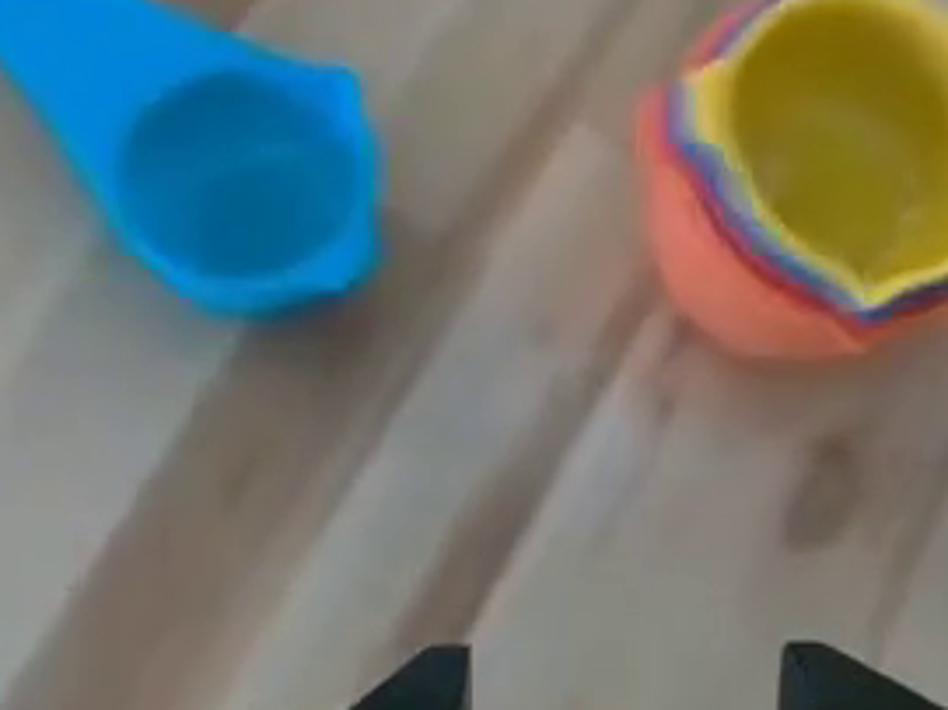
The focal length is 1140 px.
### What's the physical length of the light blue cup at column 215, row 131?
0.100 meters

